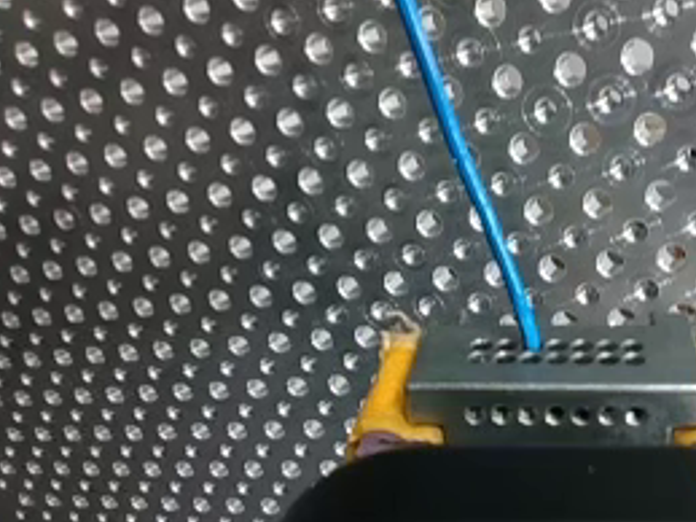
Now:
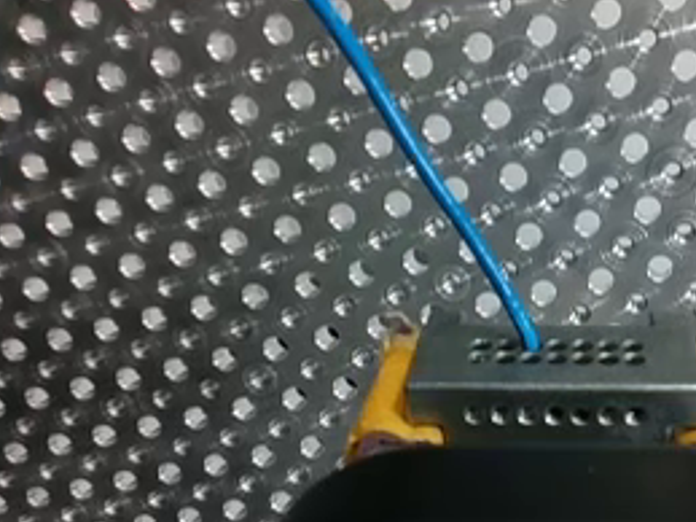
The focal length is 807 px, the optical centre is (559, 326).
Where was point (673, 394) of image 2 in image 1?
moved
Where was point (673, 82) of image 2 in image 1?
out of view
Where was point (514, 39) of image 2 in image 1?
out of view
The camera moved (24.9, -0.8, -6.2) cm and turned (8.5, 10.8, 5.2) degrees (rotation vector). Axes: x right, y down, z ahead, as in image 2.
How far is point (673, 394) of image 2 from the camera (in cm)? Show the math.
In image 1: it moved, so can't triangulate
Depth ≈ 11.3 cm
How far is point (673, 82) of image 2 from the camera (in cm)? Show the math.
In image 1: out of view, so can't triangulate
Depth ≈ 26.2 cm
